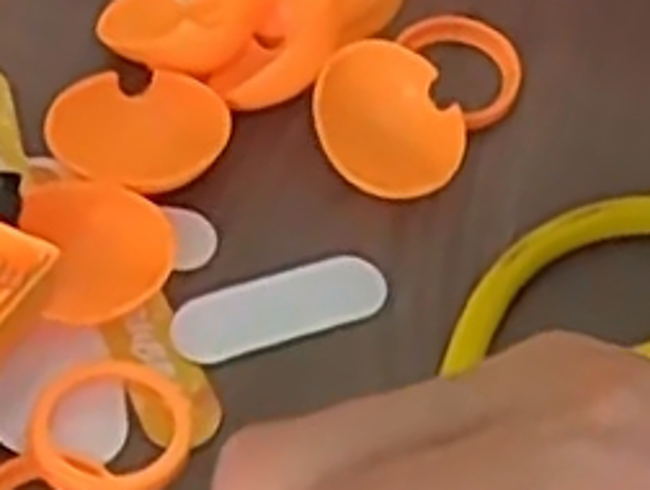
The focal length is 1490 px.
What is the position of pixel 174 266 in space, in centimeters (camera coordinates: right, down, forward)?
(-3.6, 0.5, 35.5)

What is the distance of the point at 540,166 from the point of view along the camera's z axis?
37.3cm

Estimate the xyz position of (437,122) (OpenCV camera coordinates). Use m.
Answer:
(0.028, -0.031, 0.373)

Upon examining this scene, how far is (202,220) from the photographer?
366mm

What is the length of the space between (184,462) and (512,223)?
0.331 feet

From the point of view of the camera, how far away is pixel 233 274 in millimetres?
356

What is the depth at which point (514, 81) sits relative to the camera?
385mm

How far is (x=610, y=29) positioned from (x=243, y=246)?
0.395ft

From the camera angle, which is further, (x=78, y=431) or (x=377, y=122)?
(x=377, y=122)

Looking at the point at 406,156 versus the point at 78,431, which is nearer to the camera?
the point at 78,431

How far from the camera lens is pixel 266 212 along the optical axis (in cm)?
36.2

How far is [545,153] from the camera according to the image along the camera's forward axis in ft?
1.23

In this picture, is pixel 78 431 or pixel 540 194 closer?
pixel 78 431

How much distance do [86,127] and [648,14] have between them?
0.16 meters

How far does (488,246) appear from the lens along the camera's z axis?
0.36m

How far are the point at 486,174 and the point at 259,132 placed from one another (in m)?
0.06

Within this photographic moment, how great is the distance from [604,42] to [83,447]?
0.571ft

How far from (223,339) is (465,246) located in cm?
6.4

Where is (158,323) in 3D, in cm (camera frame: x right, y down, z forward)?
(-3.9, 1.8, 35.0)

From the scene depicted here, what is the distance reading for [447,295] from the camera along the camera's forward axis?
35.9 cm

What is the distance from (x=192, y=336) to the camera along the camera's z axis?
0.35 meters
